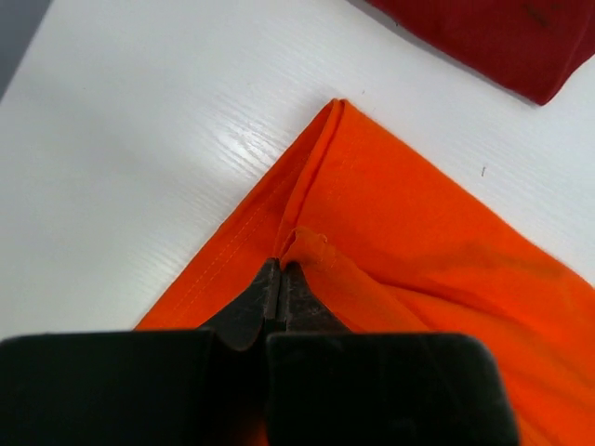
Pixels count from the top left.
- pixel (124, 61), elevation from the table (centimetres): 0
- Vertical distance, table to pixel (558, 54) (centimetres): 2
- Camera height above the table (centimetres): 23
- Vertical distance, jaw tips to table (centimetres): 8
